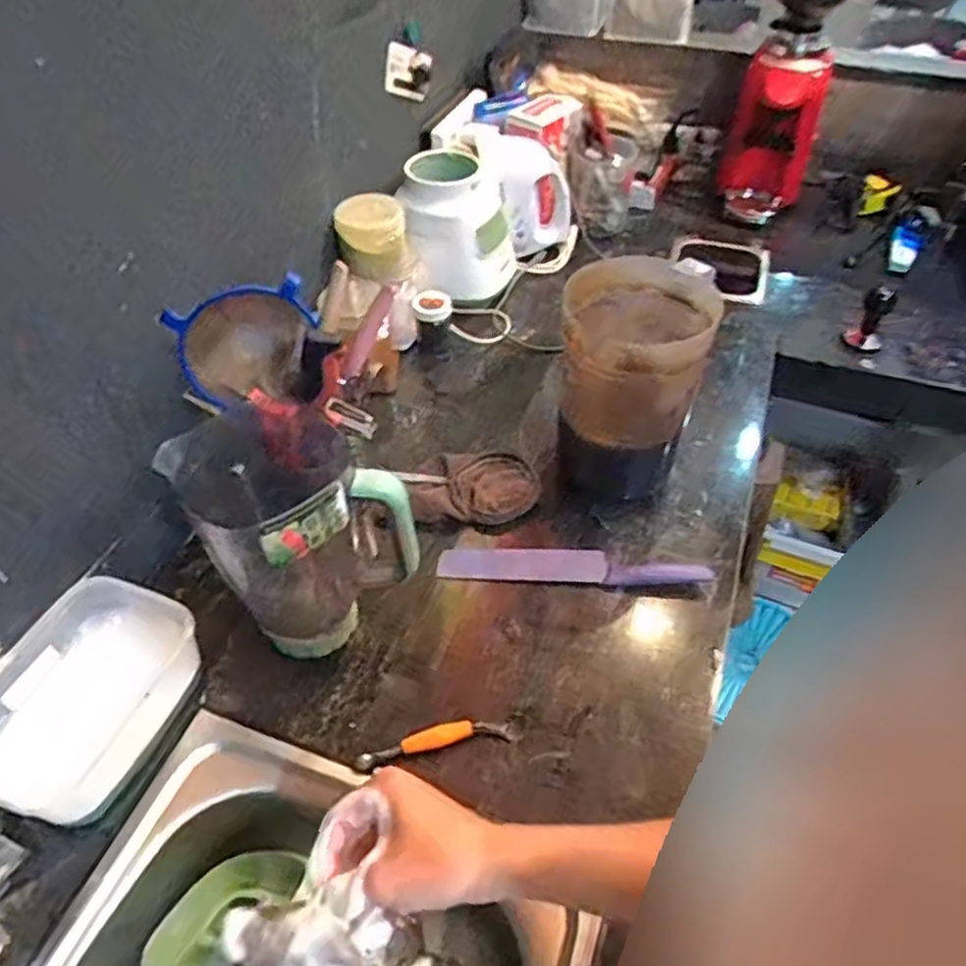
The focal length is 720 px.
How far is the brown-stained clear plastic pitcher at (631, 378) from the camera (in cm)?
81.7
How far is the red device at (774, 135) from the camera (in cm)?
124.2
